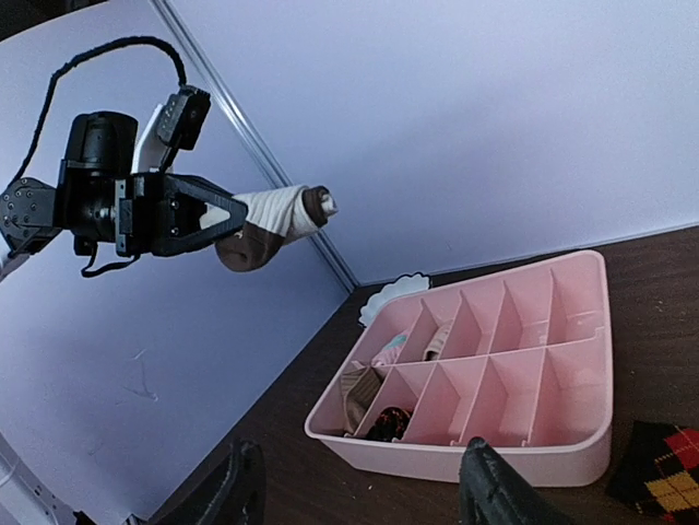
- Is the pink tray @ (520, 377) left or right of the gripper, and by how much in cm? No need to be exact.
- 16 cm right
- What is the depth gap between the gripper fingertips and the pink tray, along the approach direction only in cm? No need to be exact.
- 20 cm
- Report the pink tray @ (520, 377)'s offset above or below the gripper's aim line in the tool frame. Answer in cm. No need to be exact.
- 15 cm down
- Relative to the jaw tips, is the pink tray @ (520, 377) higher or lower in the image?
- higher
